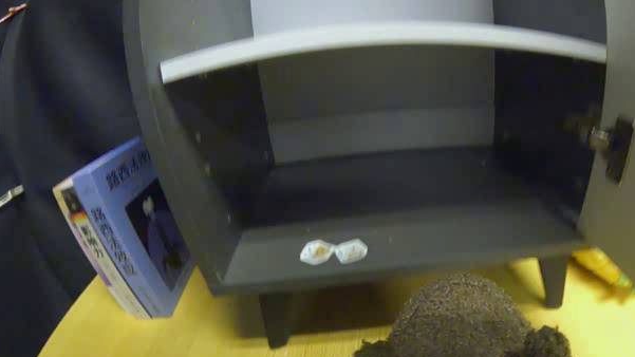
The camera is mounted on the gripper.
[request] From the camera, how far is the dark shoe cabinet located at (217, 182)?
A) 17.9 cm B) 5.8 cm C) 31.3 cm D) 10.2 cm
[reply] C
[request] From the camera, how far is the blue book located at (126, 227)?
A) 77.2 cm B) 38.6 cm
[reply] B
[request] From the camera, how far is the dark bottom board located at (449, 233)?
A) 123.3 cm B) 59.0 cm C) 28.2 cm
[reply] C
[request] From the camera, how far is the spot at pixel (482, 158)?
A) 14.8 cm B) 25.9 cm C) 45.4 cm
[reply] C
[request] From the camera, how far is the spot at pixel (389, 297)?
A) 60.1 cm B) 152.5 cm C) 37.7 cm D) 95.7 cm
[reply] C
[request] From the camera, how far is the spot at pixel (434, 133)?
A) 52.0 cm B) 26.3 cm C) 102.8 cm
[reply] A
